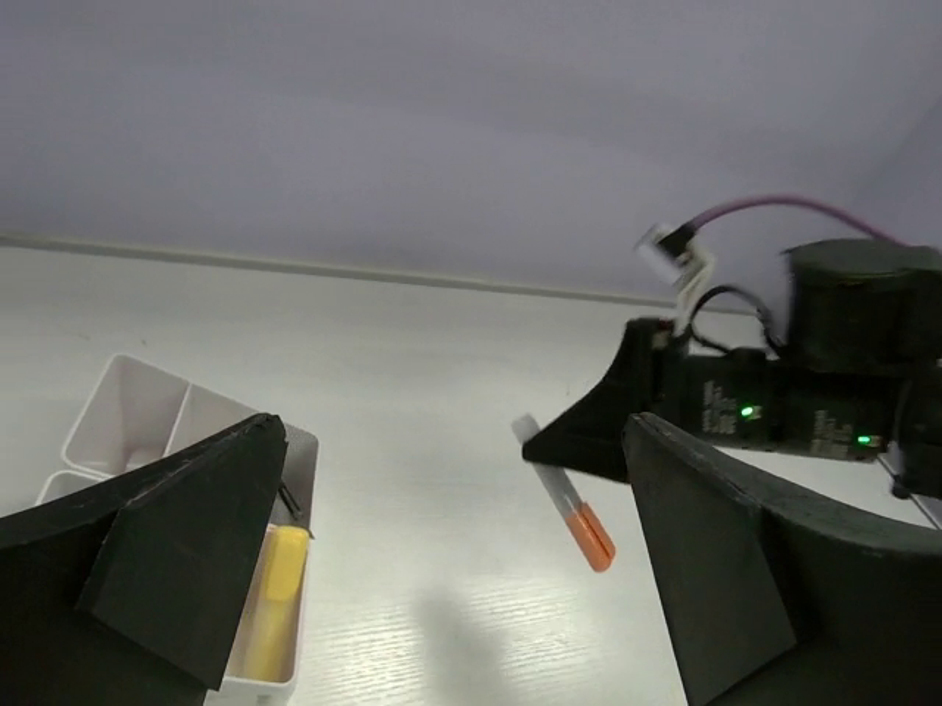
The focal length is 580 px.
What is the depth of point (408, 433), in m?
0.578
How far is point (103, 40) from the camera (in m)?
0.529
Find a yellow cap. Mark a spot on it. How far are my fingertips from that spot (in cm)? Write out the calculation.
Where the fingertips would meet: at (452, 424), depth ≈ 14.9 cm
Yellow cap: at (286, 552), depth ≈ 36.4 cm
Ahead = object depth − fingertip depth = 36.4 − 14.9 = 21.5 cm
Right of the fingertips ≈ -11.4 cm
Down from the fingertips ≈ 10.5 cm
Distance = √(ahead² + right² + down²) = √(21.5² + (-11.4)² + 10.5²) = 26.5 cm
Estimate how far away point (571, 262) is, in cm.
86.1
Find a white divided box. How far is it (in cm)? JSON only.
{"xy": [144, 412], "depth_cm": 40.8}
